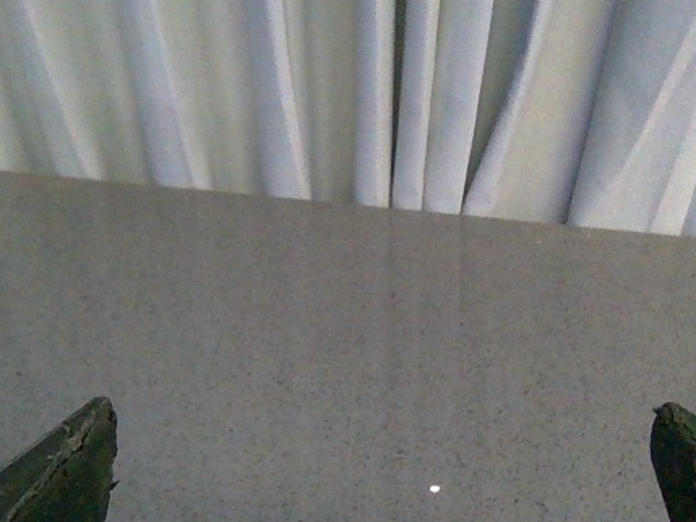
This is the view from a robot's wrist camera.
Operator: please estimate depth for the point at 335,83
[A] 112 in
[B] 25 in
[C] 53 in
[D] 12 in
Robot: [B] 25 in
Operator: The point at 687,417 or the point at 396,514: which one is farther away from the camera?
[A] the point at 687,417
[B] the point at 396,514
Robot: [B] the point at 396,514
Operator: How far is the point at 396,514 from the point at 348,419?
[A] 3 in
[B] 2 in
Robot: [A] 3 in
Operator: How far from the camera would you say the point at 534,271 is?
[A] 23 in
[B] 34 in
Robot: [A] 23 in
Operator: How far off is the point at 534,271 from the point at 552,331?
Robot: 3 in
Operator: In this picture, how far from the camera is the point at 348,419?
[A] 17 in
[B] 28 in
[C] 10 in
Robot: [A] 17 in
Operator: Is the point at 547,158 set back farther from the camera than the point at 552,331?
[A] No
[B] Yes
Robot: [B] Yes
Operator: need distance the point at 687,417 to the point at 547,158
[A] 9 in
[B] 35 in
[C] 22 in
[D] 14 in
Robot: [C] 22 in
